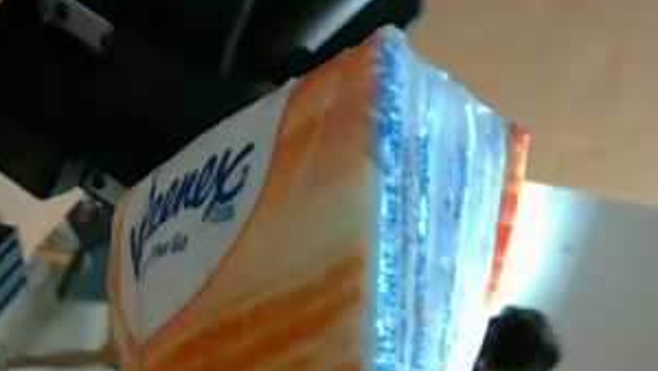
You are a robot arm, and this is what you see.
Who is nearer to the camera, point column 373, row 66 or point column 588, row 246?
Point column 373, row 66, I think.
